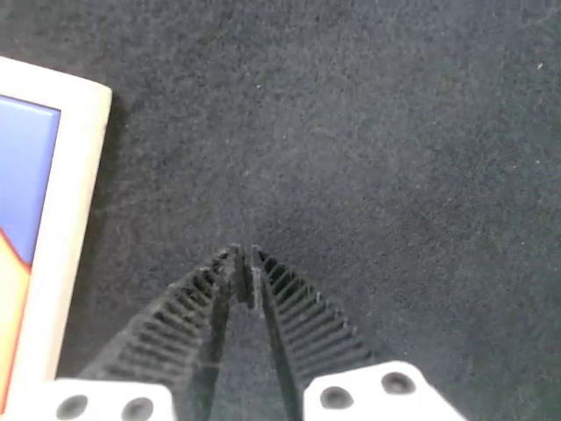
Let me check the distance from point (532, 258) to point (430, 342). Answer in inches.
About 2 in

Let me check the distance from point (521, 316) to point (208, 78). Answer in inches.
About 5 in

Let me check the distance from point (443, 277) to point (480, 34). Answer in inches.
About 3 in

